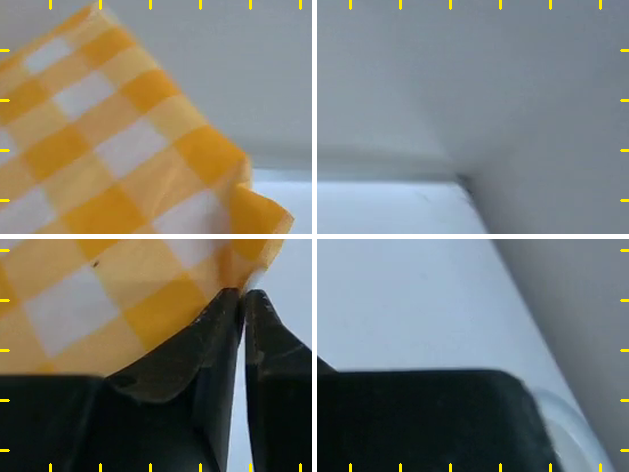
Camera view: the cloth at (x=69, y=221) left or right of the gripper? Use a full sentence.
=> With the gripper as reference, the cloth at (x=69, y=221) sits to the left.
